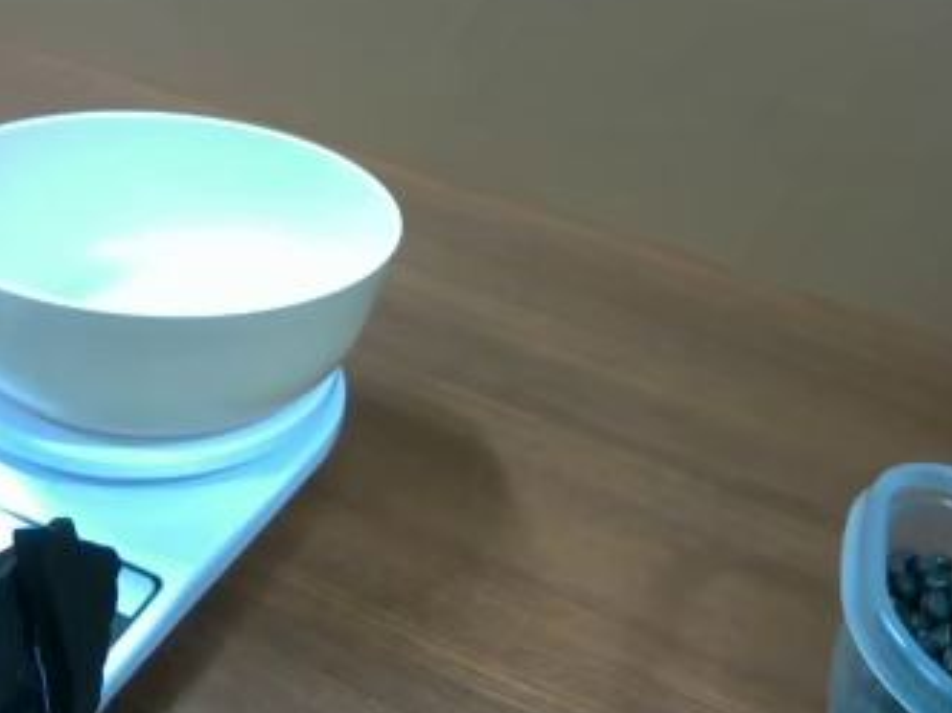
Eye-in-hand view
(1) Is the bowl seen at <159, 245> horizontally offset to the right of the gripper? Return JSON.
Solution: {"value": false}
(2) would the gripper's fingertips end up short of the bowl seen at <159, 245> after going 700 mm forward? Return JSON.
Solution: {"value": false}
